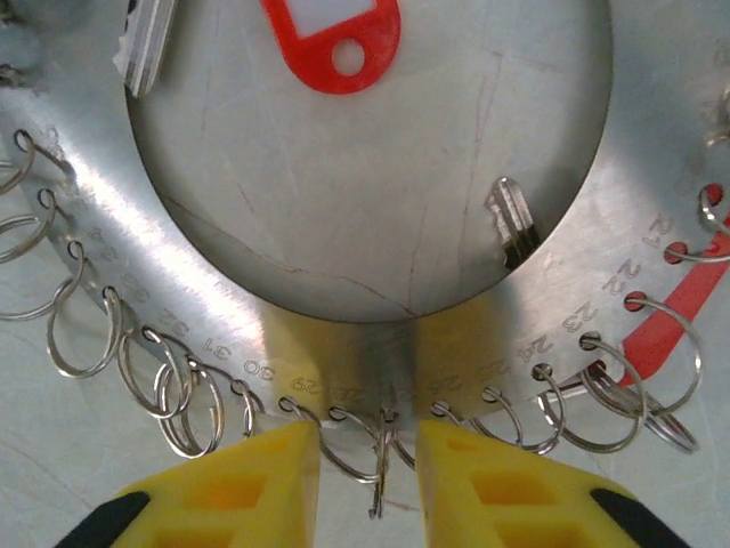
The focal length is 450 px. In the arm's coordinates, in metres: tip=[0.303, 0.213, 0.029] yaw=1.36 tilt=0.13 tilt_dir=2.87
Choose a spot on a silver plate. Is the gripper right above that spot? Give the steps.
Silver plate: at (653, 166)
Where the gripper would land: (366, 419)
Gap right in the picture ≈ 0.053 m
Gap up in the picture ≈ 0.055 m
Picture right, in the arm's axes = (cos(yaw), sin(yaw)) = (cos(1.36), sin(1.36)) = (0.209, 0.978)
Picture up, in the arm's axes = (-sin(yaw), cos(yaw)) = (-0.978, 0.209)
Move = gap right × picture right + gap up × picture up = 0.053 × (0.209, 0.978) + 0.055 × (-0.978, 0.209) = (-0.043, 0.063) m
Goal = tip + move = (0.303, 0.213) + (-0.043, 0.063) = (0.260, 0.276) m
Distance to move = √((-0.043)² + 0.063²) = 0.076 m
Lined up (within 0.02 m)? 0.076 ≥ 0.02, so no
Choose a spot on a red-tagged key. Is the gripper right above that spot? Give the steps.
Red-tagged key: at (373, 29)
Where the gripper would land: (366, 419)
Gap right in the picture ≈ 0.002 m
Gap up in the picture ≈ 0.079 m
Picture right, in the arm's axes = (cos(yaw), sin(yaw)) = (cos(1.36), sin(1.36)) = (0.209, 0.978)
Picture up, in the arm's axes = (-sin(yaw), cos(yaw)) = (-0.978, 0.209)
Move = gap right × picture right + gap up × picture up = 0.002 × (0.209, 0.978) + 0.079 × (-0.978, 0.209) = (-0.077, 0.018) m
Goal = tip + move = (0.303, 0.213) + (-0.077, 0.018) = (0.226, 0.231) m
Distance to move = √((-0.077)² + 0.018²) = 0.079 m
Lined up (within 0.02 m)? 0.079 ≥ 0.02, so no
